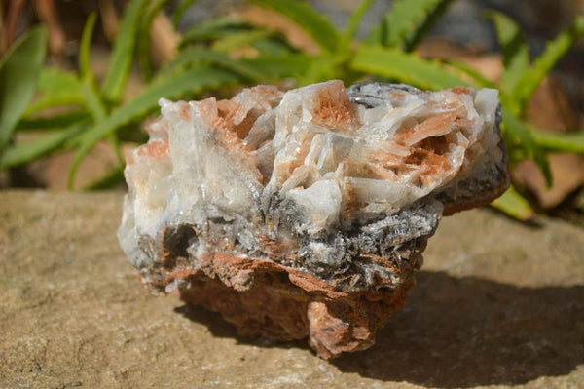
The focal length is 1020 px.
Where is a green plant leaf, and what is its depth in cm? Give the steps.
Pixel: (148, 104)
Edges: (72, 163), (218, 69)
Span in the image = sqrt((218 - 72)^2 + (163 - 69)^2) = 174 px
Physical span ≈ 8.1 cm
Distance from the camera = focal length * physical span / span in the image = 1020 * 8.1 / 174 = 47.5 cm
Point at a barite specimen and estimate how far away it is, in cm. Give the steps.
Pixel: (308, 200)
Edges: (121, 244), (503, 156)
Span in the image = sqrt((503 - 121)^2 + (244 - 156)^2) = 392 px
Physical span ≈ 11.4 cm
Distance from the camera = focal length * physical span / span in the image = 1020 * 11.4 / 392 = 29.7 cm
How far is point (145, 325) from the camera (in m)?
0.342
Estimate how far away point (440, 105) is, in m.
0.299
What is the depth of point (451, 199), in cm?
31.0
